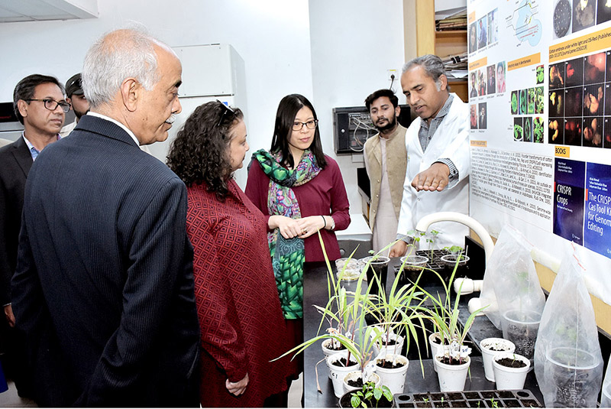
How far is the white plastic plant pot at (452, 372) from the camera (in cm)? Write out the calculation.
Edge pixels: (445, 353), (445, 392)
Actual size ≈ 7.7 cm
Size in the image = 392 - 353 = 39 px
Focal length ≈ 460 px
Distance = focal length · actual size / size in the image = 460 · 7.7 / 39 = 90.8 cm
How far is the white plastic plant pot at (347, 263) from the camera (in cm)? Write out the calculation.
Edge pixels: (335, 264), (358, 262)
Actual size ≈ 8.0 cm
Size in the image = √((358 - 335)² + (264 - 262)²) = 23 px
Distance = focal length · actual size / size in the image = 460 · 8.0 / 23 = 160.0 cm
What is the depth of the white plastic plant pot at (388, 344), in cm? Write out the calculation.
Edge pixels: (372, 344), (403, 344)
Actual size ≈ 6.7 cm
Size in the image = 403 - 372 = 31 px
Distance = focal length · actual size / size in the image = 460 · 6.7 / 31 = 99.4 cm
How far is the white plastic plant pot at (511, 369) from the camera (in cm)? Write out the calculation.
Edge pixels: (492, 367), (530, 367)
Actual size ≈ 7.4 cm
Size in the image = 530 - 492 = 38 px
Distance = focal length · actual size / size in the image = 460 · 7.4 / 38 = 89.6 cm
